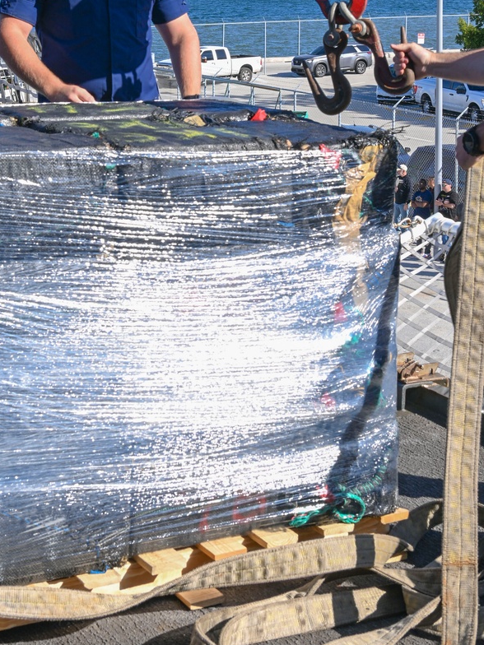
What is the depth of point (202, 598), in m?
3.121
